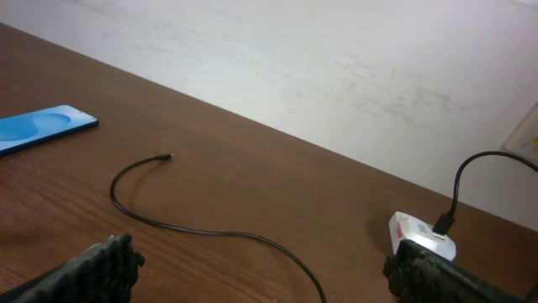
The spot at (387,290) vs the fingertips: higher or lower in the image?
Lower

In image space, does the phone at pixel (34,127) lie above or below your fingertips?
Above

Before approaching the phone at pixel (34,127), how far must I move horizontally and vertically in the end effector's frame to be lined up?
Left: 32.9 cm; down: 5.7 cm

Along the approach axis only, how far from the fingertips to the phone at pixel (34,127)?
28.6 cm

